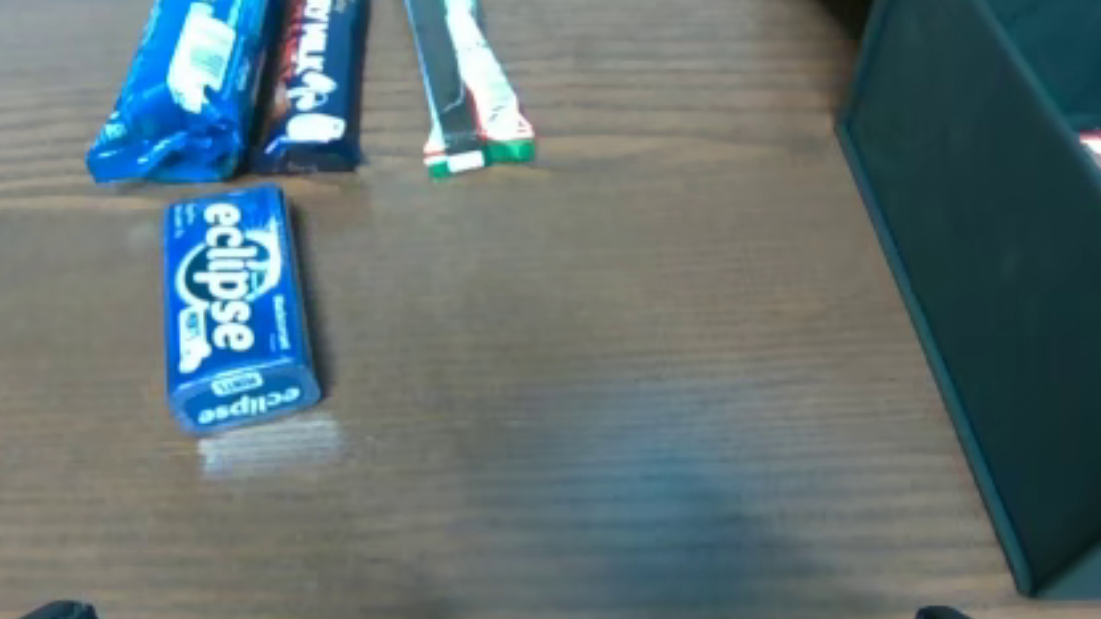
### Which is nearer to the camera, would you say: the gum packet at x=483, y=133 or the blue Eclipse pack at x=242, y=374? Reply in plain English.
Of the blue Eclipse pack at x=242, y=374 and the gum packet at x=483, y=133, the one nearer the lens is the blue Eclipse pack.

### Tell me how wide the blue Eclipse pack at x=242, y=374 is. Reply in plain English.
The blue Eclipse pack at x=242, y=374 is approximately 38 mm in width.

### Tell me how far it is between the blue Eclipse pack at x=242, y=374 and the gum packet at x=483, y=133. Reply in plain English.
The real-world distance between the blue Eclipse pack at x=242, y=374 and the gum packet at x=483, y=133 is approximately 125 mm.

